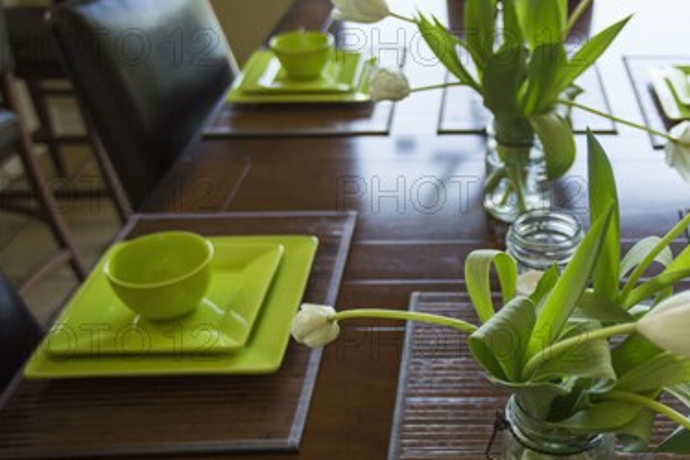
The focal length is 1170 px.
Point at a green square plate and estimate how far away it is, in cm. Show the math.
Pixel: (209, 364)
Edges: (24, 375), (305, 283)
Apparent size = sqrt((305 - 24)^2 + (375 - 283)^2) = 296 px
Actual size ≈ 31.0 cm
Distance = focal length * actual size / apparent size = 1170 * 31.0 / 296 = 122.5 cm
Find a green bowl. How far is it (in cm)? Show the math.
Pixel: (161, 274)
Edges: (109, 281), (211, 265)
Apparent size = sqrt((211 - 109)^2 + (281 - 265)^2) = 103 px
Actual size ≈ 11.1 cm
Distance = focal length * actual size / apparent size = 1170 * 11.1 / 103 = 126.1 cm
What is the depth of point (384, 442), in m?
1.143
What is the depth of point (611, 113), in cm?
179.6
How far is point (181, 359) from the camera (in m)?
1.216
